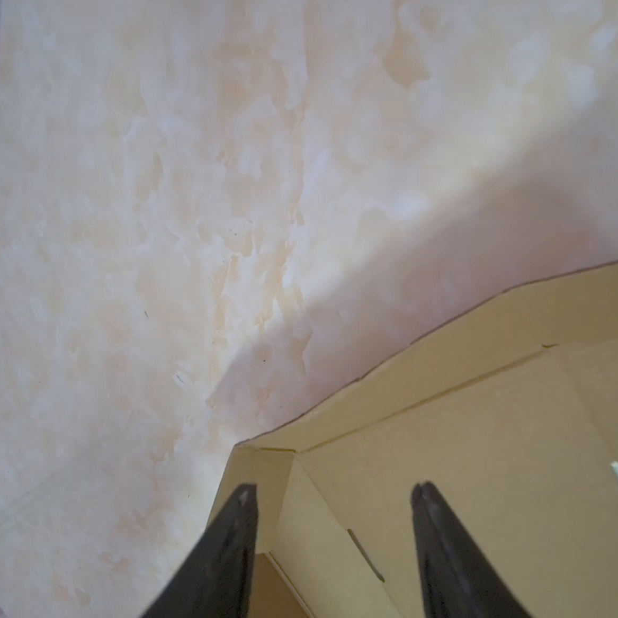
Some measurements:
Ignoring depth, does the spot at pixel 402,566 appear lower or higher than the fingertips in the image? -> Lower.
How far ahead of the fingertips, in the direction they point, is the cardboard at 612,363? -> 2.2 inches.
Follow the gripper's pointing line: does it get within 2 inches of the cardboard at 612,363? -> No.
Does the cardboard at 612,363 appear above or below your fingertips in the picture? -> Above.
